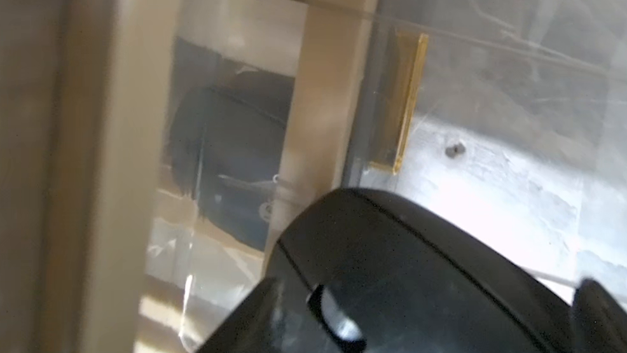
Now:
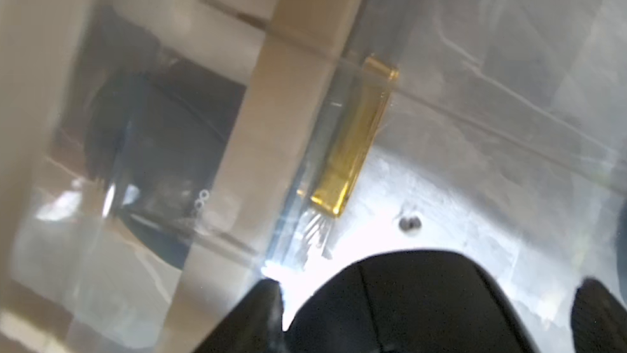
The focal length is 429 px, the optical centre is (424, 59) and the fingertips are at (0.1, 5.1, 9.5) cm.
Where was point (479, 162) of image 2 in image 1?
[532, 123]
